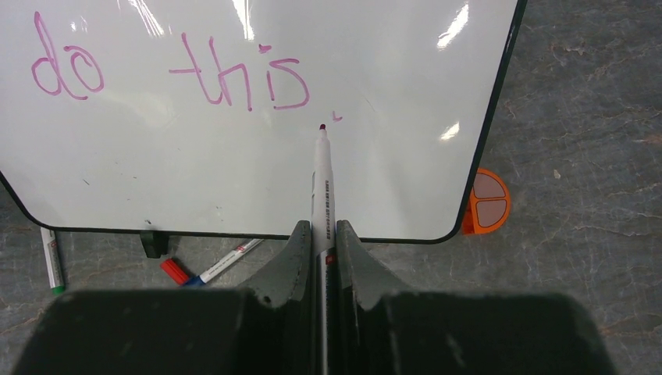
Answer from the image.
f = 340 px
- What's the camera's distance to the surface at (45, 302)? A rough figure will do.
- 35 centimeters
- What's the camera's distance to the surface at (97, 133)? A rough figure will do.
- 27 centimeters
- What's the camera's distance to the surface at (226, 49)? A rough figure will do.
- 23 centimeters
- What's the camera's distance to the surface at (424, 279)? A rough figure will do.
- 34 centimeters
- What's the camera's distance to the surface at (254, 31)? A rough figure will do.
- 22 centimeters
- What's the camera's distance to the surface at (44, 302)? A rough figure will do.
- 35 centimeters
